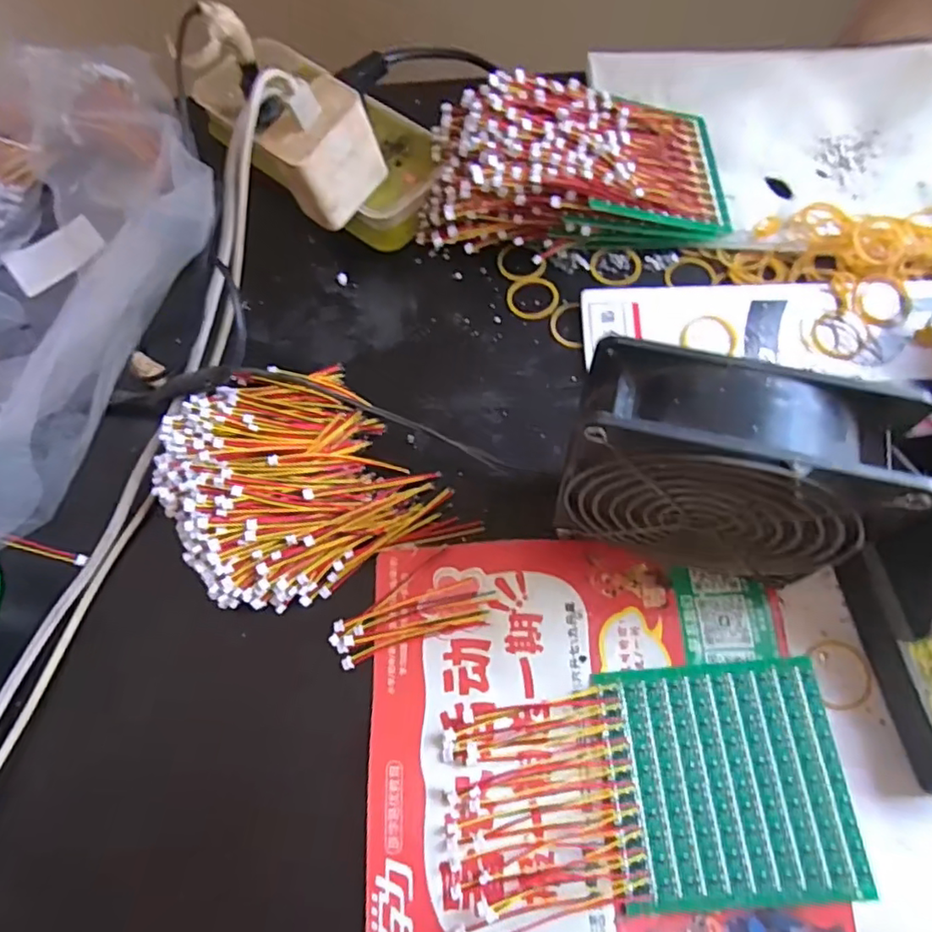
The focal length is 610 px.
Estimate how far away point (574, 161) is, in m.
0.328
